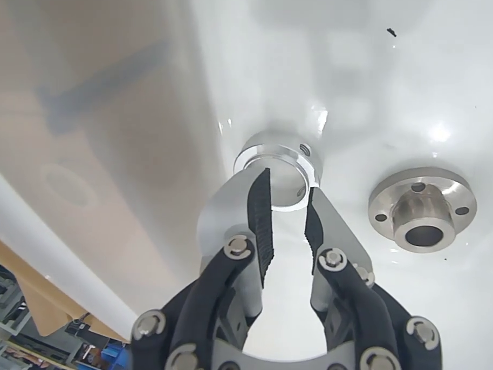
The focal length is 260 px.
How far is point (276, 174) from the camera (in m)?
0.146
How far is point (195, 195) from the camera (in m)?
0.153
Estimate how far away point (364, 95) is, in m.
0.116
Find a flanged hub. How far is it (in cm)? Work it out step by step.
Location: (422, 217)
Edge pixels: (388, 176), (455, 237)
Size in pixels = √((455 - 388)² + (237 - 176)²) = 91 px
True size ≈ 4.6 cm
Depth = focal length · true size / size in pixels = 260 · 4.6 / 91 = 13.1 cm
